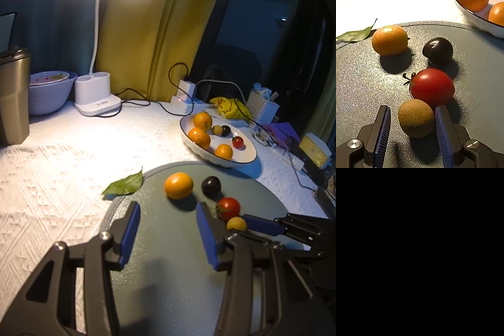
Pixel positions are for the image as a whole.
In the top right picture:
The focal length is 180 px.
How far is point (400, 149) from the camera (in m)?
0.12
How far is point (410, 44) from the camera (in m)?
0.20
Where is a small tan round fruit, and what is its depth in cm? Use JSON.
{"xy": [416, 118], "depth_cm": 11.3}
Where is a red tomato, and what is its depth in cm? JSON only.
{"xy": [432, 87], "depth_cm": 12.8}
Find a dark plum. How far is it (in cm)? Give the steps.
Pixel: (437, 51)
Edge pixels: (432, 38), (445, 67)
Apparent size = √((445 − 432)² + (67 − 38)²) = 32 px
True size ≈ 2.8 cm
Depth = focal length × true size / apparent size = 180 × 2.8 / 32 = 15.7 cm
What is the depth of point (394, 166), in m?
0.11
